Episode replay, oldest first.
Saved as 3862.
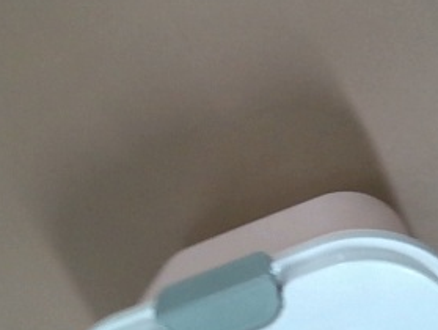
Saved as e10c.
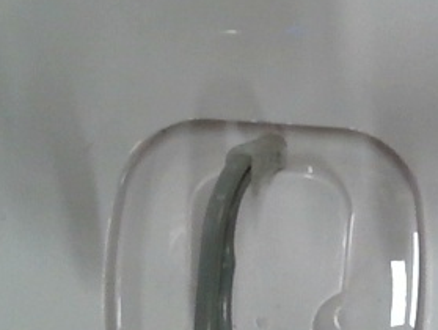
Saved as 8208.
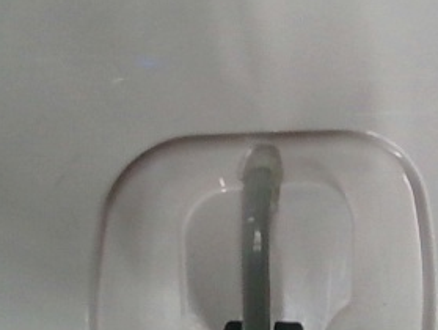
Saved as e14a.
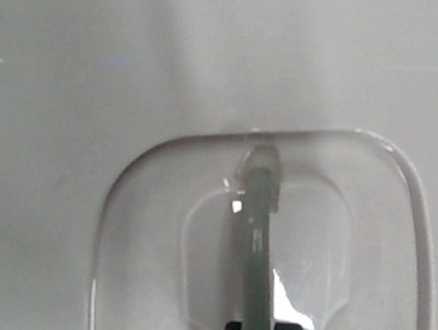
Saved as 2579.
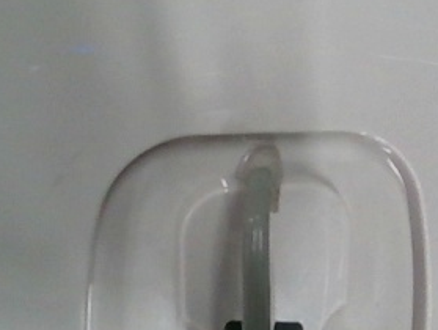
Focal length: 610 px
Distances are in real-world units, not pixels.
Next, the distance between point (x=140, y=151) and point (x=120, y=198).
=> 13 mm
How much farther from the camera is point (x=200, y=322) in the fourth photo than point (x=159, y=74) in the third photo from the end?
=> 32 mm
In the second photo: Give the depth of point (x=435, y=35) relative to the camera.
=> 158 mm
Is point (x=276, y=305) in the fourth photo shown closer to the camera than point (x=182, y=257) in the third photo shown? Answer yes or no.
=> No
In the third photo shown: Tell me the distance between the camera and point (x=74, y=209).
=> 155 mm
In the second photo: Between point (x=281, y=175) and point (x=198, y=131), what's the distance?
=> 27 mm
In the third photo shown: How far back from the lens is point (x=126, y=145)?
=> 154 mm
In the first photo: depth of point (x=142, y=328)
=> 323 mm
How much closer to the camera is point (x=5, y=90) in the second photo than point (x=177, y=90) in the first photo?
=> 259 mm
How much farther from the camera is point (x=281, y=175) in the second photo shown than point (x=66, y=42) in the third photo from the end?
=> 28 mm
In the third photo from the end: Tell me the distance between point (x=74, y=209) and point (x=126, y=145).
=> 20 mm
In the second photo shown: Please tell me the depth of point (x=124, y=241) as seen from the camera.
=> 188 mm
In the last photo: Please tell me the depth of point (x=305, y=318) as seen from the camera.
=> 172 mm
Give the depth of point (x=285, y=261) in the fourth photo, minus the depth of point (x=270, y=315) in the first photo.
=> -123 mm
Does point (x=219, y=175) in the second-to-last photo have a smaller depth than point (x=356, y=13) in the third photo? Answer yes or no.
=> No
